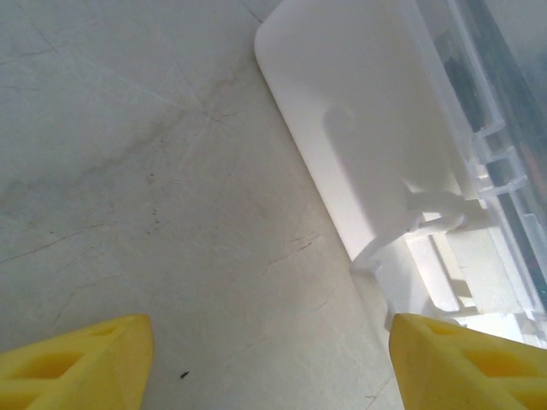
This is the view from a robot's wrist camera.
(1) In this picture, how far from the camera is the spot at x=202, y=47, in centimetres? Round it.
Solution: Somewhere near 14cm.
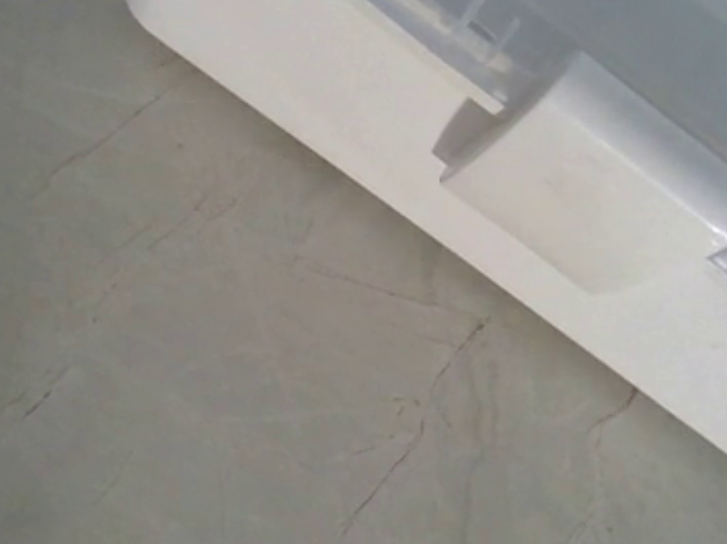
(2) In this picture, how far from the camera is the spot at x=448, y=432, in centimetres? Round it.
Solution: Somewhere near 23cm.
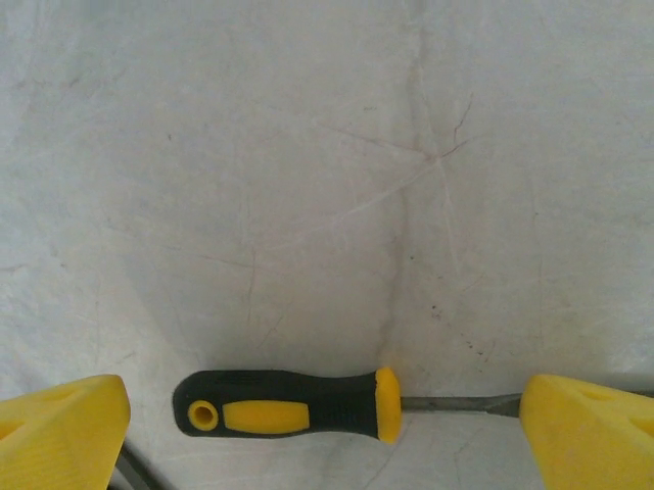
(3) In this picture, how far from the camera is the spot at x=506, y=372, in centimetres? Round it.
Solution: Somewhere near 10cm.
